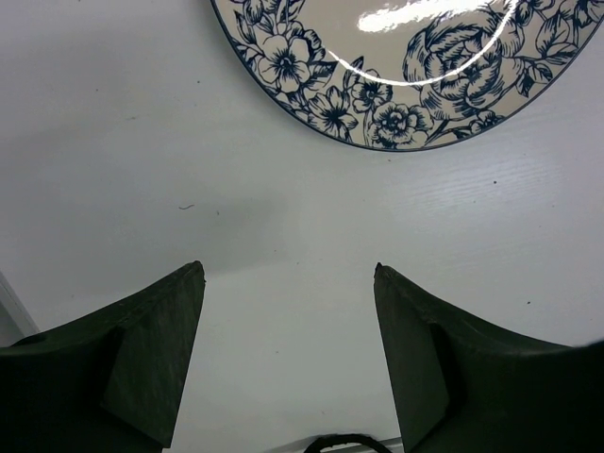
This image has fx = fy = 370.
State the distance between the gripper fingertips and the blue floral plate located at (399,75). No need to be exact. Answer: 0.14 m
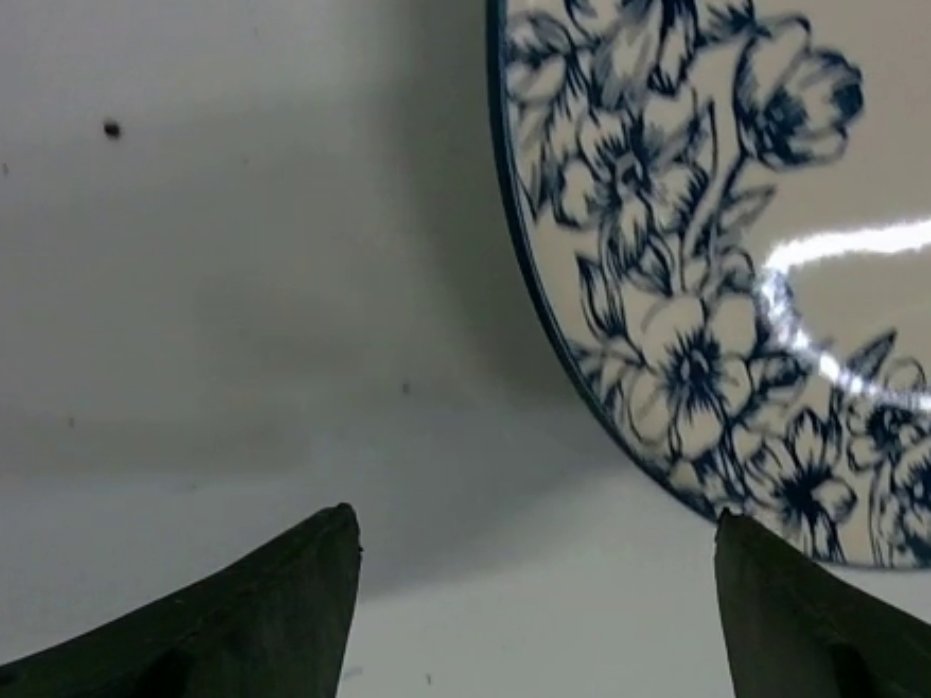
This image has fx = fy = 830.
State the distance between the gripper fingertips and the plate located at (874,194). No need to be exact. Answer: 0.08 m
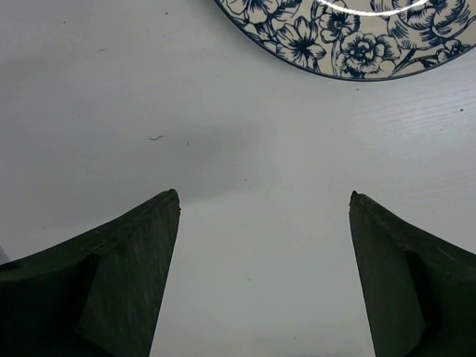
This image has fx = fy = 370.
State the distance between the gripper fingertips and the blue floral plate located at (368,6). No need to be exact. Answer: 0.14 m
